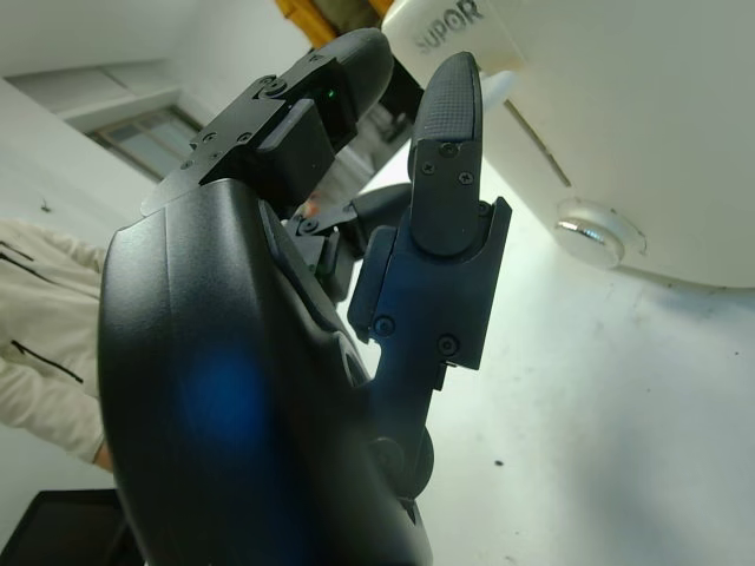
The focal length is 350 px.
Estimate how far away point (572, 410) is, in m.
0.178
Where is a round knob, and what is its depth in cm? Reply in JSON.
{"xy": [583, 238], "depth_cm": 15.8}
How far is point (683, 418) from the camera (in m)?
0.146
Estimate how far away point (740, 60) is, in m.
0.082
